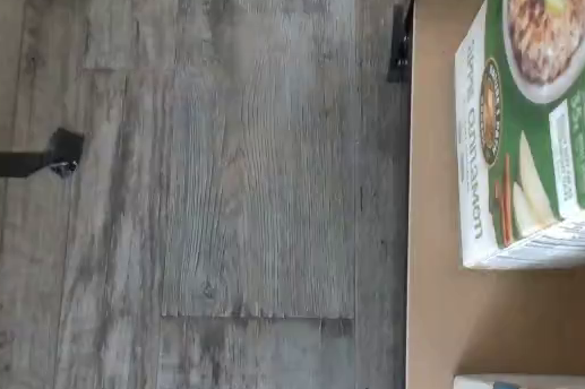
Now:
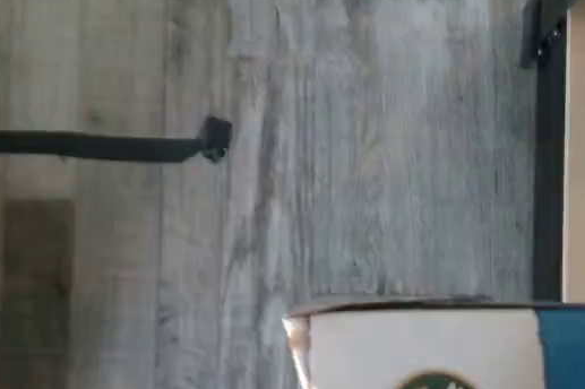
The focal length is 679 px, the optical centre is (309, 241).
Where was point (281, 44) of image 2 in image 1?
[140, 55]
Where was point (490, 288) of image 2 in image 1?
[353, 311]
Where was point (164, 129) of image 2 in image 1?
[12, 142]
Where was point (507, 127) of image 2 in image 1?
[373, 141]
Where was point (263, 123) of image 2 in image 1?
[117, 136]
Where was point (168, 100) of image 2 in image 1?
[18, 111]
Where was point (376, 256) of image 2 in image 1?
[232, 276]
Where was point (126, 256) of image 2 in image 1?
out of view
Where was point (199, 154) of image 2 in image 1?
[47, 168]
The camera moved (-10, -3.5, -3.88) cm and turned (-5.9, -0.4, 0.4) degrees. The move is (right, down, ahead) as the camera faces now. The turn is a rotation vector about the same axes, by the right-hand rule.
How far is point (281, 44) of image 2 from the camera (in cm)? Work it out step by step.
Match in image 1: (140, 55)
Lens distortion: small
Without the rotation = (140, 55) rotated by (5.9, 0.4, -0.4) degrees = (138, -21)
Parallax in x = 138 - 281 = -143 px
Pixels from centre = 138 - 309 = -171 px
Depth = (focal length * move right - pixels from centre * move ahead) / parallax = (679 * (-10) - (-171) * (-3.88)) / (-143) = (-6790 - 663.48) / (-143) = -7453.48 / (-143) = 52.1 cm
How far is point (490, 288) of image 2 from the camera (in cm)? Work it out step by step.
Match in image 1: (353, 311)
Lens distortion: small
Without the rotation = (353, 311) rotated by (5.9, 0.4, -0.4) degrees = (358, 241)
Parallax in x = 358 - 490 = -132 px
Pixels from centre = 358 - 309 = 49 px
Depth = (focal length * move right - pixels from centre * move ahead) / parallax = (679 * (-10) - 49 * (-3.88)) / (-132) = (-6790 - (-190.12)) / (-132) = -6599.88 / (-132) = 50.0 cm
